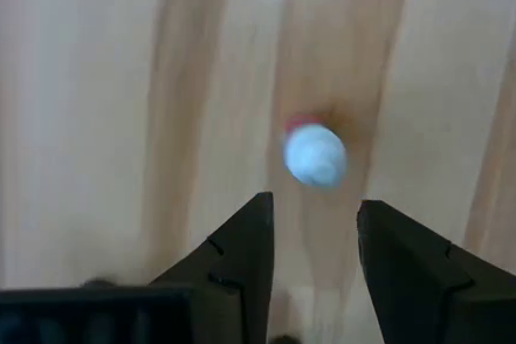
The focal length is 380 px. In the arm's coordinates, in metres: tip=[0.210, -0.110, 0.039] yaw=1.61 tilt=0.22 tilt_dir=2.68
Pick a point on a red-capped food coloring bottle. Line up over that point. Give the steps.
Red-capped food coloring bottle: at (315, 148)
Spot straight below the gripper: (301, 178)
Offset right in the picture ~ 0.001 m
Offset up in the picture ~ 0.017 m
Picture right, in the arm's axes = (cos(yaw), sin(yaw)) = (cos(1.61), sin(1.61)) = (-0.039, 0.999)
Picture up, in the arm's axes = (-sin(yaw), cos(yaw)) = (-0.999, -0.039)
Move = offset right * picture right + offset up * picture up = 0.001 * (-0.039, 0.999) + 0.017 * (-0.999, -0.039) = (-0.017, 0.000) m
New position = tip + move = (0.210, -0.110) + (-0.017, 0.000) = (0.193, -0.110) m
Length of the move = sqrt((-0.017)**2 + 0.000**2) = 0.017 m
Already lined up (within 0.02 m)? 0.017 < 0.02, so yes
